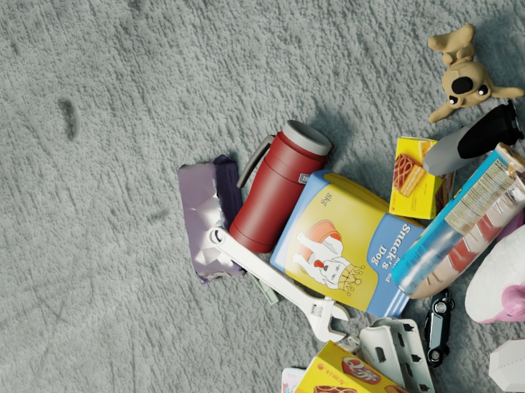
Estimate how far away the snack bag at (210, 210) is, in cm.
108.2
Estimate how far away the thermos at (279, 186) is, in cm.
101.0
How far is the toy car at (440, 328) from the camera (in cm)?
93.2
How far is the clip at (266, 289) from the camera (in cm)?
106.5
